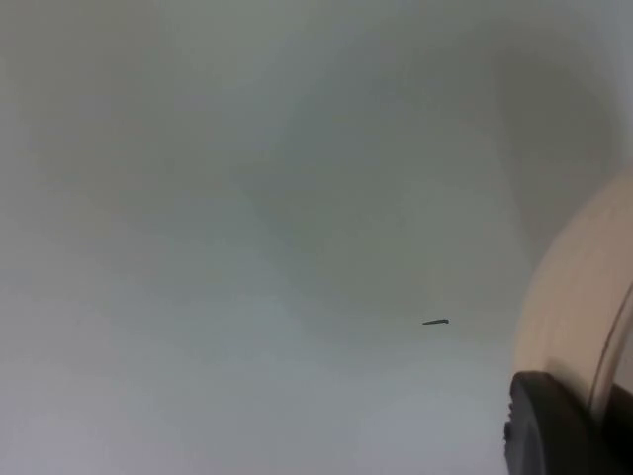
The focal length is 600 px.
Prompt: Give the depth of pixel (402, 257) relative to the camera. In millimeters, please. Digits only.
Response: 244

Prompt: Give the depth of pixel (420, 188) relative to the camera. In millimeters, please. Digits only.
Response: 241

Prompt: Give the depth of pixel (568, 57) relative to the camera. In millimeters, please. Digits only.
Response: 240

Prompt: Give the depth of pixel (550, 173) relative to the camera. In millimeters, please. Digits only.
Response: 245

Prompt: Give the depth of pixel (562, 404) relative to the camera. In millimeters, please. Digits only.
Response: 102

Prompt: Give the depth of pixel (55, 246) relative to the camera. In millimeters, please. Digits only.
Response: 229

